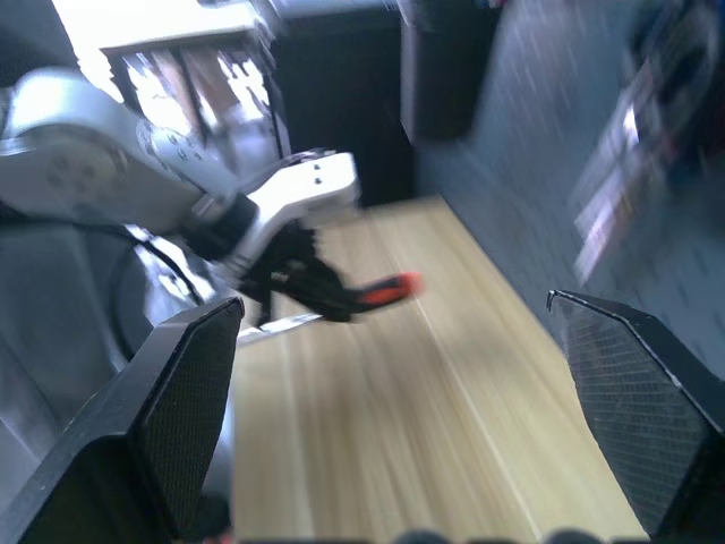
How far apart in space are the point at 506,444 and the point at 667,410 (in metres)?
0.281

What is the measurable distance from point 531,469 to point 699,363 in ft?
0.891

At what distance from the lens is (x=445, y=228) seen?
570mm

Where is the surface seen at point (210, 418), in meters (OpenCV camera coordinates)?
(-0.026, 0.027, 0.081)

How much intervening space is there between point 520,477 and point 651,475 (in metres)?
0.260

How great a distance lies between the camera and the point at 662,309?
0.839 ft

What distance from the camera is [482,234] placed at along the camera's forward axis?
51.6 centimetres

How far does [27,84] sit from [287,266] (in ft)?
0.565

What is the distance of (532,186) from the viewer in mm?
386

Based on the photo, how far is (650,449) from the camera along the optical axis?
0.070 m

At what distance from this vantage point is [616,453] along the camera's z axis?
8.0cm

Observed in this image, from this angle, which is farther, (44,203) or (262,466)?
(262,466)

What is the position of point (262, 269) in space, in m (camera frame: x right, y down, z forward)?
(-0.063, -0.001, 0.305)

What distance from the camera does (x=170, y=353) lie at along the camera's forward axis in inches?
2.86

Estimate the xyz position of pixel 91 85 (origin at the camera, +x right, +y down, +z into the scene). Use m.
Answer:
(-0.136, -0.095, 0.229)

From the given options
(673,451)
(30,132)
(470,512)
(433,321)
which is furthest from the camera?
(433,321)

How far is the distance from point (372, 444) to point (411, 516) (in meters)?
0.059

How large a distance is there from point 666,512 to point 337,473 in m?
0.278

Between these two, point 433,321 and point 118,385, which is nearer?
point 118,385

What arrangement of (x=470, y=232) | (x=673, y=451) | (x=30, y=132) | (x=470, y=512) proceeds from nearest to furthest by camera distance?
(x=673, y=451) < (x=30, y=132) < (x=470, y=512) < (x=470, y=232)

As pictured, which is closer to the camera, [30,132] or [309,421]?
[30,132]

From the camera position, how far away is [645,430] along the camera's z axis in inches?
2.81

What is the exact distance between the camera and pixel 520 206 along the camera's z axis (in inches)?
16.47
